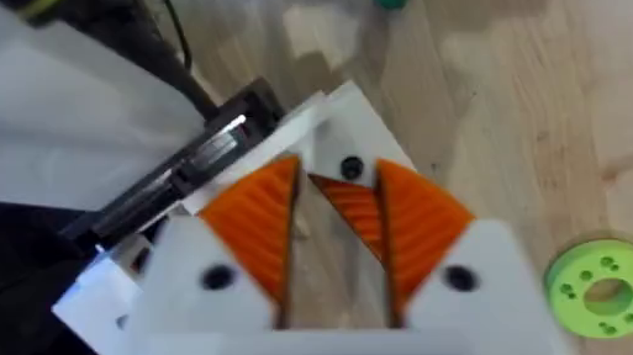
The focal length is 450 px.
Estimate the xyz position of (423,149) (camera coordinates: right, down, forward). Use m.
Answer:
(0.087, -0.023, 0.363)

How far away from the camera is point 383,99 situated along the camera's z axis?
1.153ft

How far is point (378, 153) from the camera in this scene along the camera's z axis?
0.20 meters

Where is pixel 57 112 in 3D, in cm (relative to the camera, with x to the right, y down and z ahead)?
(-7.4, -1.9, 12.9)

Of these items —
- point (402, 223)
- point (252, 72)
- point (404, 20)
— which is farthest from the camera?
point (252, 72)

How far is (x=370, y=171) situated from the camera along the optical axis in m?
0.20

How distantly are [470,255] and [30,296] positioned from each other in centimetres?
146.6

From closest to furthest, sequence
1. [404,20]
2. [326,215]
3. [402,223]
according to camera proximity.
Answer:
[402,223], [404,20], [326,215]

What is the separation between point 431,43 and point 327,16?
0.08 metres

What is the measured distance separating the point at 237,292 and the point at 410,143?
0.895 feet

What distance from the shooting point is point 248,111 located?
18.0 centimetres

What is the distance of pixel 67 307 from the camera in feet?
0.70

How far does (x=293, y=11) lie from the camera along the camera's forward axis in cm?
33.5

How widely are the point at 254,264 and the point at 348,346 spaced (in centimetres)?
3.6

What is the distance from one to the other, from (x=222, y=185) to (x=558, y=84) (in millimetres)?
273

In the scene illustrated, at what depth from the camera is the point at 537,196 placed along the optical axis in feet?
1.20

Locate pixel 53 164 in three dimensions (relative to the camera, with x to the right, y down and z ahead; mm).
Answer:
(-82, -4, 143)

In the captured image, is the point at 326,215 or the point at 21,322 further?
the point at 21,322

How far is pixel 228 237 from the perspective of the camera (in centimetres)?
13.3

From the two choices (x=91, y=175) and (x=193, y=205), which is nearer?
(x=91, y=175)

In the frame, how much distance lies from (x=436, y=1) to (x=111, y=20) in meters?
0.23

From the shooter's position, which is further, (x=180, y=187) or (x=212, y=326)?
(x=180, y=187)

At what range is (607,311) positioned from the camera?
381 mm
